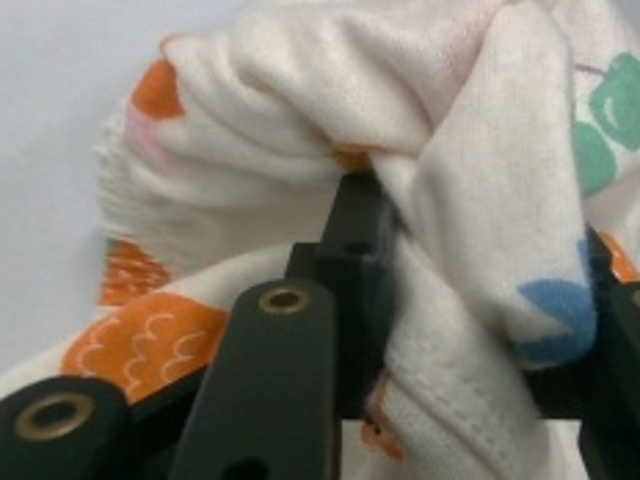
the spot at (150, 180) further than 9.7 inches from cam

No.

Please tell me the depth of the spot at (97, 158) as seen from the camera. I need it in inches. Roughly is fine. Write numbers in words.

Six inches.

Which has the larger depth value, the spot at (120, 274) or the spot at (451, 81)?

The spot at (120, 274).

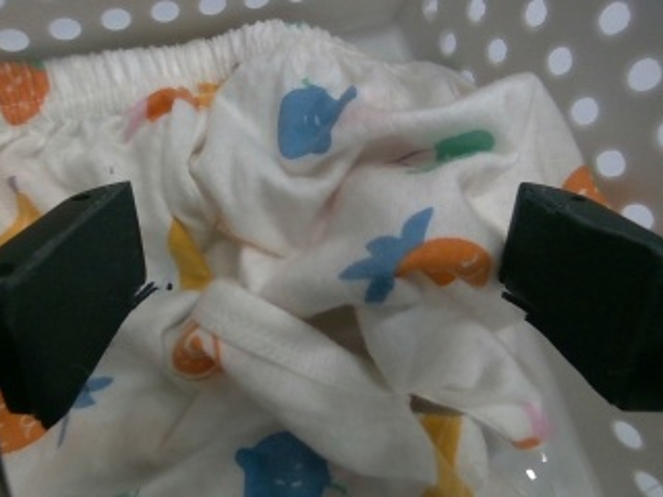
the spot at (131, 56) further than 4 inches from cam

Yes.

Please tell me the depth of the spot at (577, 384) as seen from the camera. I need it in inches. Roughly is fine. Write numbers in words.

Six inches.

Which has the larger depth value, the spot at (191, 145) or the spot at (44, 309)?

The spot at (191, 145).

